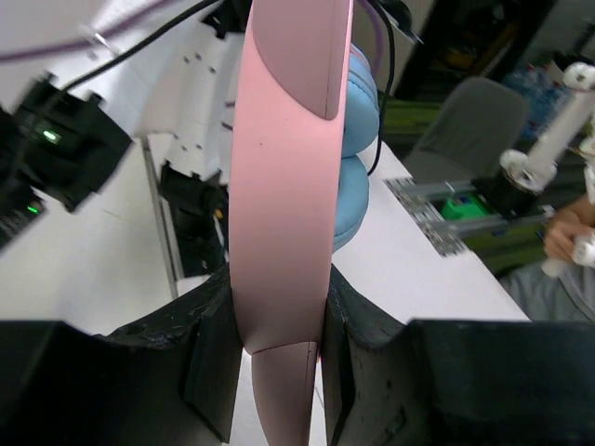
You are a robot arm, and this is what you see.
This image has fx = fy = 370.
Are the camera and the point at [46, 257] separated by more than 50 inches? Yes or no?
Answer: no
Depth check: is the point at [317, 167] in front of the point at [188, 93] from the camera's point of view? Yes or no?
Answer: yes
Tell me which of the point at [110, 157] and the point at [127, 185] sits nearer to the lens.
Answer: point at [110, 157]
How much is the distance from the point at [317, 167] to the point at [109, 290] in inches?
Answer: 20.6
